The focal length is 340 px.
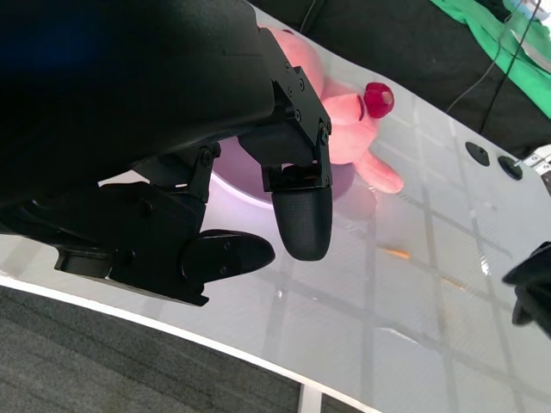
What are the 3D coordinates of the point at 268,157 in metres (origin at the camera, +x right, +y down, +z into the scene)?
(-0.005, -0.019, 0.133)

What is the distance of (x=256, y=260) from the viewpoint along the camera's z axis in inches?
5.01

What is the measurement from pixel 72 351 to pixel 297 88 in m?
0.895

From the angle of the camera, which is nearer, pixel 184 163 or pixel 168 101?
pixel 168 101

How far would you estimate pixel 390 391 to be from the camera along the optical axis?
27.9 cm

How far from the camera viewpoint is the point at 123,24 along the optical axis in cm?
6.0

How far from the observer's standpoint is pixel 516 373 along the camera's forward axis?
356mm

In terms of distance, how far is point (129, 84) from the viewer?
6.1 cm

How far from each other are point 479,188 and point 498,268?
0.533ft

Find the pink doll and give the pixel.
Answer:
(344,116)

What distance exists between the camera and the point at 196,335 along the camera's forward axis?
0.237 meters

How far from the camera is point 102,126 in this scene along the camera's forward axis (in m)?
0.058

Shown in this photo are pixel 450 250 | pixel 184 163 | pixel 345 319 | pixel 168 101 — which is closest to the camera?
pixel 168 101

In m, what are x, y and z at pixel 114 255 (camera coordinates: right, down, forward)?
(-0.041, 0.012, 0.084)

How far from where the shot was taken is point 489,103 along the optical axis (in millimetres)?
898

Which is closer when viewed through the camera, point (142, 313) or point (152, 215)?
point (152, 215)

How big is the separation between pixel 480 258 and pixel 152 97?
0.488 m

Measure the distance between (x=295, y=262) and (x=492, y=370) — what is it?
0.236 metres
